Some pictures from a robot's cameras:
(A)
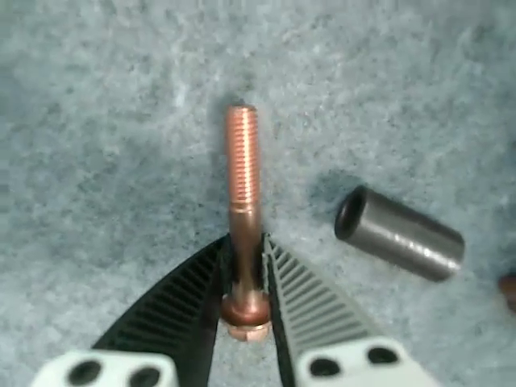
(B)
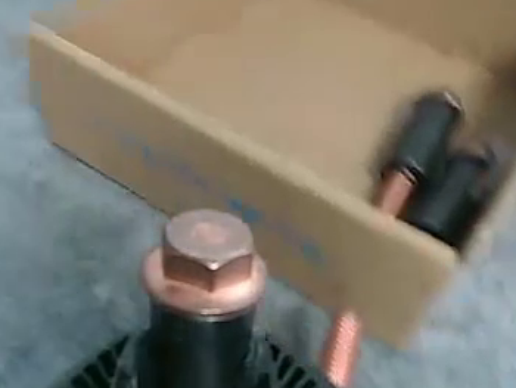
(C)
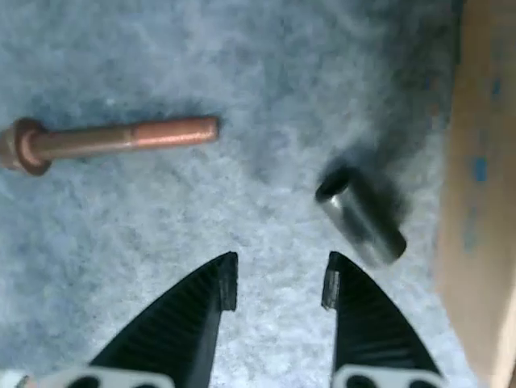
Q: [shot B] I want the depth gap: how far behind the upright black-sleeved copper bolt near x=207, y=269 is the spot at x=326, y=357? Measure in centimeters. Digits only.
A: 7.5
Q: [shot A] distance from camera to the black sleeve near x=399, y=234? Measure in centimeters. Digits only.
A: 10.5
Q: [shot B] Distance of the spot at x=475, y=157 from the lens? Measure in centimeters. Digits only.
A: 23.8
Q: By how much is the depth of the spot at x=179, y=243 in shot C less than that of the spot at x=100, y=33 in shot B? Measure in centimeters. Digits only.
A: 9.3
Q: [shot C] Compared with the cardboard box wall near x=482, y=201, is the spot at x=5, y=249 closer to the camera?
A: no
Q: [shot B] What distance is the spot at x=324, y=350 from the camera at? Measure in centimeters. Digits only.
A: 17.7
